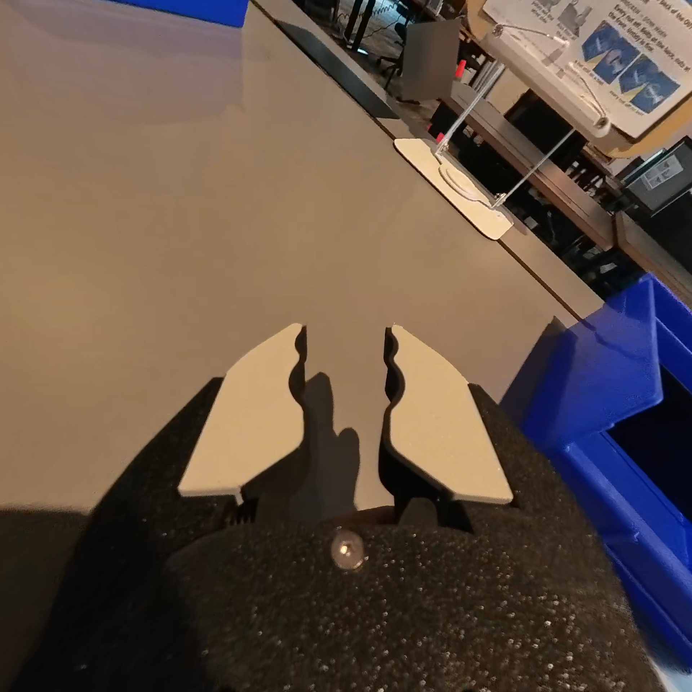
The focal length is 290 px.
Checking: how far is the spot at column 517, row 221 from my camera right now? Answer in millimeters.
Roughly 551 millimeters
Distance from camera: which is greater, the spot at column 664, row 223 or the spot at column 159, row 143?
The spot at column 664, row 223
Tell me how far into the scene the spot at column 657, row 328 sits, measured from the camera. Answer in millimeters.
Roughly 334 millimeters
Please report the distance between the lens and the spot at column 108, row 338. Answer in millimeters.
Roughly 142 millimeters
